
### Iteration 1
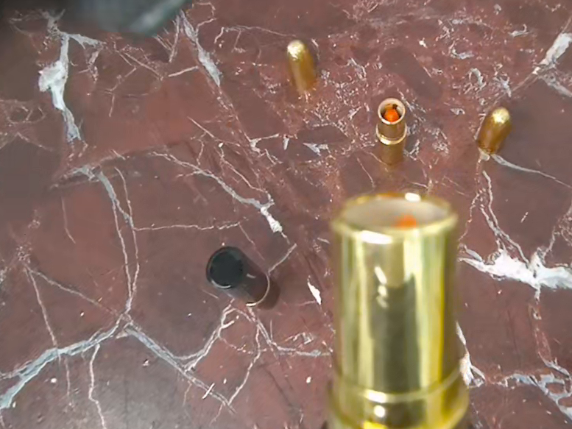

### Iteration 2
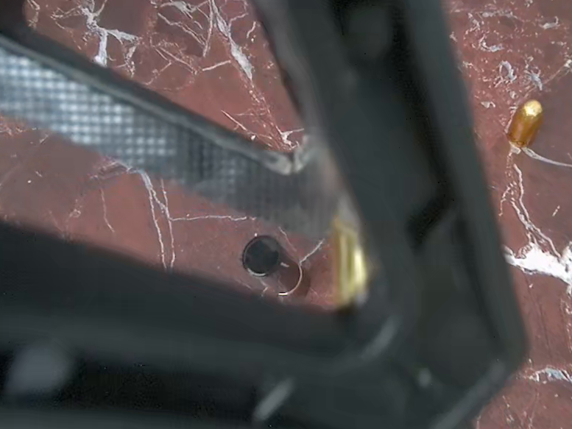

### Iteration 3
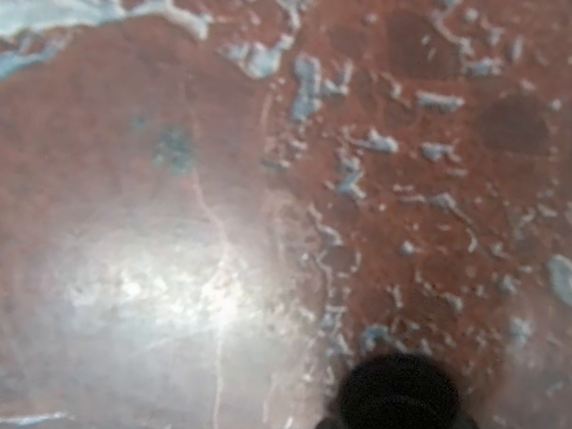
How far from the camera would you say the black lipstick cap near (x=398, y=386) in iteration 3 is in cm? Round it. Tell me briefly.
Roughly 9 centimeters.

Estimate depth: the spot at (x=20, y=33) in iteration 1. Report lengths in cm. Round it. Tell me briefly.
The depth is 42 centimeters.

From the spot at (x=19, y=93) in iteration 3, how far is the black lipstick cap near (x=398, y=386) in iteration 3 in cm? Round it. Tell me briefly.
About 8 centimeters, straight-line.

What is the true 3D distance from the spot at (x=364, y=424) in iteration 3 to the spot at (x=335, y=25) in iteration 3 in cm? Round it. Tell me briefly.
Around 6 centimeters.

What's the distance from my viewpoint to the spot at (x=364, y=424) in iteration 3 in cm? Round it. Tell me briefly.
I'd estimate 9 centimeters.

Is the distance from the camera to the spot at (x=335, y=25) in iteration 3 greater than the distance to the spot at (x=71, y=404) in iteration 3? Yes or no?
No.

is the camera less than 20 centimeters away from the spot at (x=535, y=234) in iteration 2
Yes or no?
No.

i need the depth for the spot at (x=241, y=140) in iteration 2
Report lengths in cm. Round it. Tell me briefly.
The spot at (x=241, y=140) in iteration 2 sits about 8 centimeters away.

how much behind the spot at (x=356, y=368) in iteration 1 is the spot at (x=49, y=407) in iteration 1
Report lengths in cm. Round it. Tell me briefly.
About 28 centimeters.

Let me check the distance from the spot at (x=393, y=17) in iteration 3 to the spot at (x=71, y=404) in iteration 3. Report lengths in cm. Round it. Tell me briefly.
About 9 centimeters.

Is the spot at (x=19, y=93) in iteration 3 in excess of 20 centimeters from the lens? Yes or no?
No.

